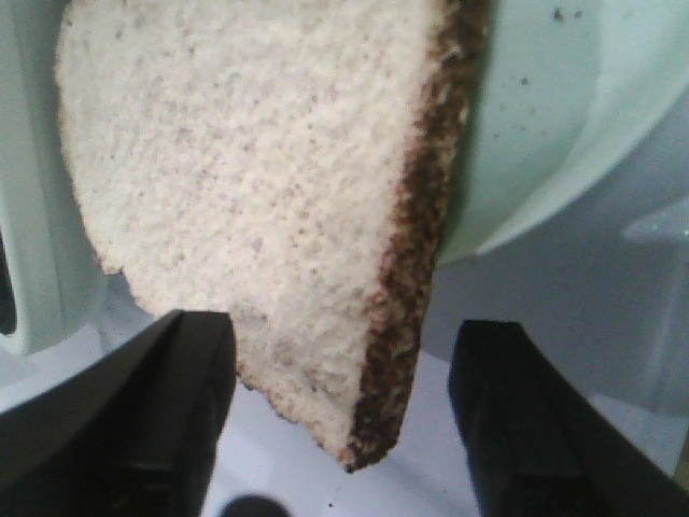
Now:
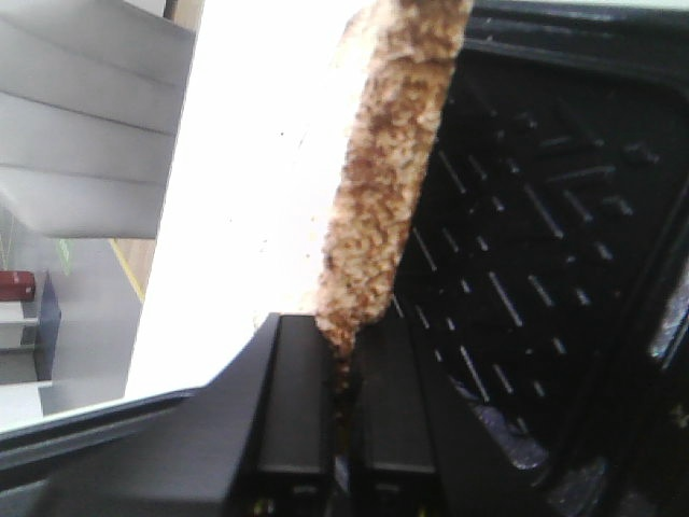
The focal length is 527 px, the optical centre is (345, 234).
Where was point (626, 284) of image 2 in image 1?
out of view
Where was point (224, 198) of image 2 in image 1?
out of view
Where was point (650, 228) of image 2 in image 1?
out of view
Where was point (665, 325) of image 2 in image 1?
out of view
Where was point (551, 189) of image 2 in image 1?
out of view
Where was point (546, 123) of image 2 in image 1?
out of view
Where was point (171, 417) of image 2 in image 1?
on the gripper
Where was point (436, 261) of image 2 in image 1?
out of view
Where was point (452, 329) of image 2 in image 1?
out of view
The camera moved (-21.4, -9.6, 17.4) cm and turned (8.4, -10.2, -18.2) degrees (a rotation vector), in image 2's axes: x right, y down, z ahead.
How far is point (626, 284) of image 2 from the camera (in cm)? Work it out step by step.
Match in image 1: out of view, so can't triangulate
Depth by eye: about 12.4 cm
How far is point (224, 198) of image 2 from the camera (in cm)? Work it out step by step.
Match in image 1: out of view, so can't triangulate
Depth by eye: about 42.7 cm
